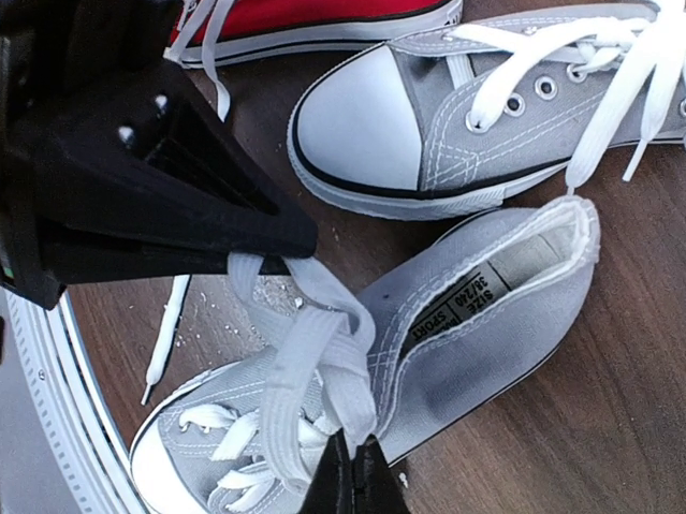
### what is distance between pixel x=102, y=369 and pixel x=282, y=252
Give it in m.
Just about 0.221 m.

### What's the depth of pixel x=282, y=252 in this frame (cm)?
It's roughly 10.4 cm from the lens.

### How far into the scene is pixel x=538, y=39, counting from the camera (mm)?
I'd say 96 mm.

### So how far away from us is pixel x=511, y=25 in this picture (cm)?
Approximately 11.7 cm.

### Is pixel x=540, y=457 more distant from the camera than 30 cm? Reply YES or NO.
NO.

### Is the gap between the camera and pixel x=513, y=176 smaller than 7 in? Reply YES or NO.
YES.

